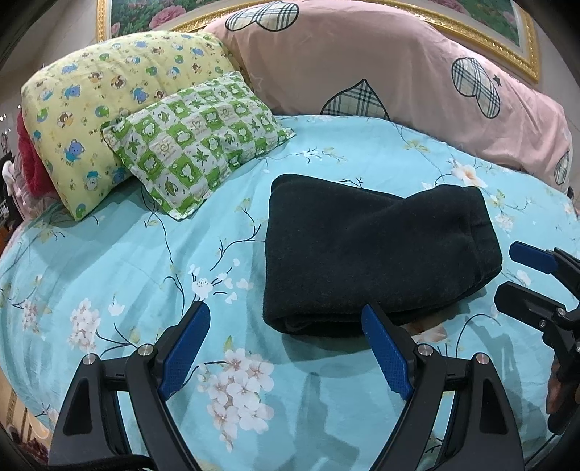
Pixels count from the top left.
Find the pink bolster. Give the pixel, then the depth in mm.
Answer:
(399, 73), 360 mm
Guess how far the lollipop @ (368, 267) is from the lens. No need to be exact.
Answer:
I can't tell, because I don't see any lollipop.
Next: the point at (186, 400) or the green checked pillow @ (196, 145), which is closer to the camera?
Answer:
The point at (186, 400).
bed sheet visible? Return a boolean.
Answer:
True
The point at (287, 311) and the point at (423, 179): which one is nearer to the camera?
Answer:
The point at (287, 311).
